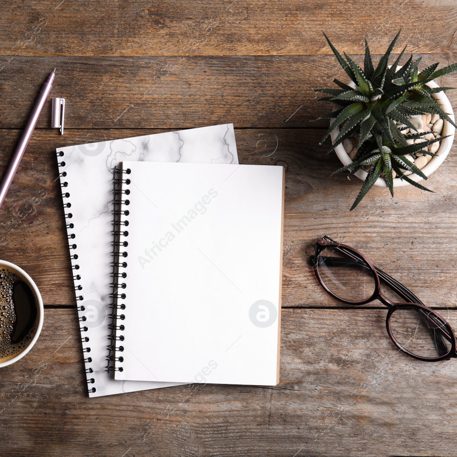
[request] Is the spiral notebook seen at column 99, row 235 in excess of 200 millimeters from the lens? Return a boolean.
[reply] true
[request] Does the eyeglasses lie beyond 200 millimeters of the camera? Return a boolean.
[reply] true
[request] Using depth, how far is the spiral notebook seen at column 99, row 235 from the eyeglasses seen at column 400, row 316 in millimeters?
[reply] ~258 millimeters
[request] How much distance separates the camera from the pink pen in millimeters?
[reply] ~411 millimeters
[request] what is distance of the white ceramic pot to the camera
I need it in millimeters.
[reply] ~367 millimeters
[request] Estimate the distance between the camera and the blank white page. I need it in millimeters.
[reply] ~411 millimeters
